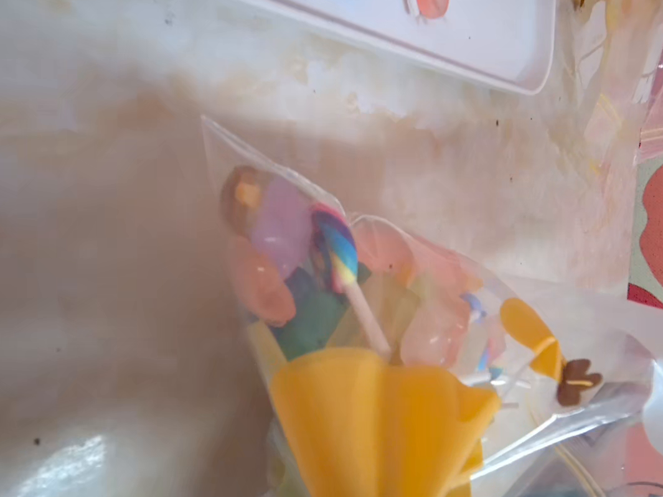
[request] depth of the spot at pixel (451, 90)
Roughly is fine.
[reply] 224 mm.
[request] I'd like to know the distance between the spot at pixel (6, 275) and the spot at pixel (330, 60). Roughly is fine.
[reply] 125 mm.
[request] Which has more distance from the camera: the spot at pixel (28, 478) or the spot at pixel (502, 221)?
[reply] The spot at pixel (502, 221).
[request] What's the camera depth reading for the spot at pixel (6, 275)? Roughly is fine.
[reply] 103 mm.
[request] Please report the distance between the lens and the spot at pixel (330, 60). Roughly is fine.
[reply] 167 mm.
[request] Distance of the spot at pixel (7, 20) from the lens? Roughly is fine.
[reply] 102 mm.
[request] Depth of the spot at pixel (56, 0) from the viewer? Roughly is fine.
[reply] 108 mm.
